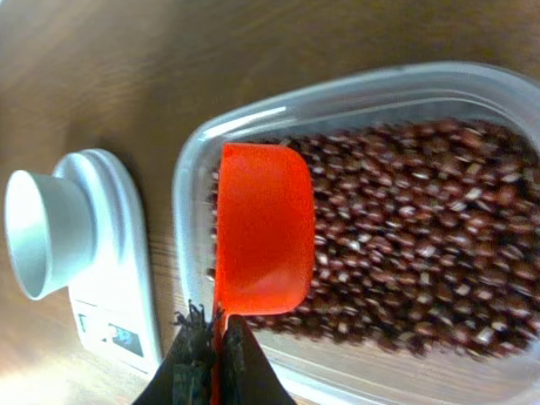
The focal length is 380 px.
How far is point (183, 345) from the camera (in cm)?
7.4
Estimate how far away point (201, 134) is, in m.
0.182
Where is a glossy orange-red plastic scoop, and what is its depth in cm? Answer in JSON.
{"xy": [265, 195], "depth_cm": 10.7}
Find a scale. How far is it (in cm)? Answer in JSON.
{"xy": [112, 287], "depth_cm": 36.3}
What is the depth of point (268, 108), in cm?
15.7
